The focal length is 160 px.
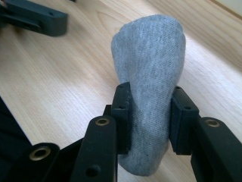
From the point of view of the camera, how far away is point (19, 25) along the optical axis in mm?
143

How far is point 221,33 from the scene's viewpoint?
0.474 feet

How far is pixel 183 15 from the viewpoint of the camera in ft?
0.520

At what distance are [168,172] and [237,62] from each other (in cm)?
11.1

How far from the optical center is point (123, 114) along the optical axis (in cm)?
7.4

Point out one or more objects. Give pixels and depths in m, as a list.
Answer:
- folded grey sock [148, 72]: 0.074 m

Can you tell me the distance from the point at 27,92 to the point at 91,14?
10.8 centimetres

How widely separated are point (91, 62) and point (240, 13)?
0.146 meters

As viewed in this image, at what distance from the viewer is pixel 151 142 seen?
0.259ft

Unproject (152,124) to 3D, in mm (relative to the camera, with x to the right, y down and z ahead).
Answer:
(15, 16, 78)

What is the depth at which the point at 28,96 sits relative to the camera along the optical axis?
17.8cm

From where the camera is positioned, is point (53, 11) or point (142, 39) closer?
point (142, 39)

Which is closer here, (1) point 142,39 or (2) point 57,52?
(1) point 142,39

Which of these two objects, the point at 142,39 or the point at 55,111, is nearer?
the point at 142,39

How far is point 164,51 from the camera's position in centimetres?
7.1

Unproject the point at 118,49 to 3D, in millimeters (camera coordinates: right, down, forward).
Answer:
(-1, -23, 92)

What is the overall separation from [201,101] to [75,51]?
0.441 ft

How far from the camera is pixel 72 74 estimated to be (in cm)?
17.2
